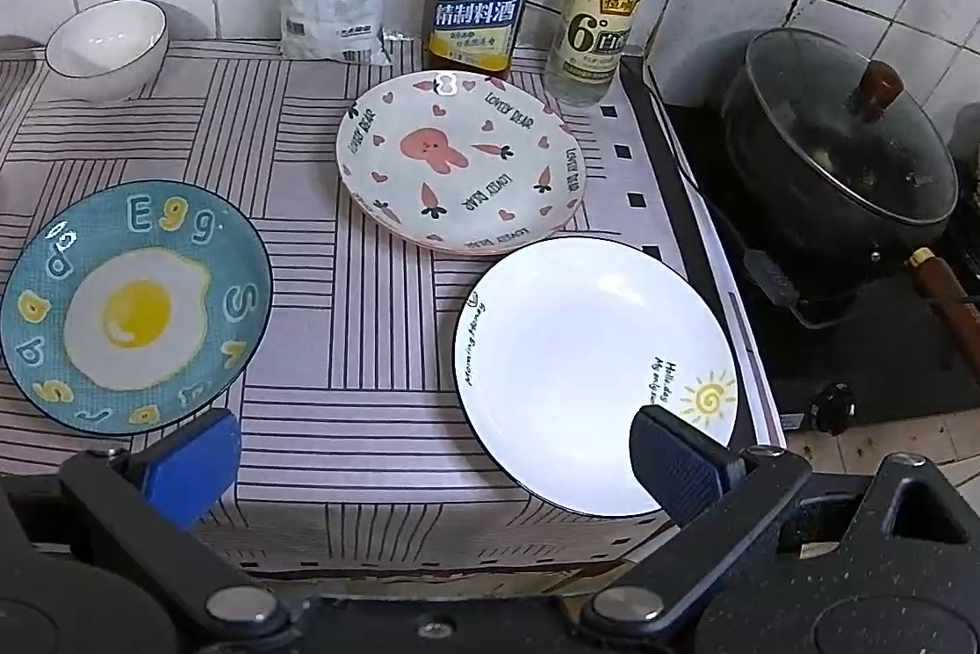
Question: Estimate the carrot-print plate at (459, 161)'s real width, not how big it looks in the image.
Answer: 194 mm

Question: the depth at the carrot-print plate at (459, 161)?
Answer: 521 mm

Question: Tell me the distance from the camera to the white plate at (576, 331).
Answer: 437 mm

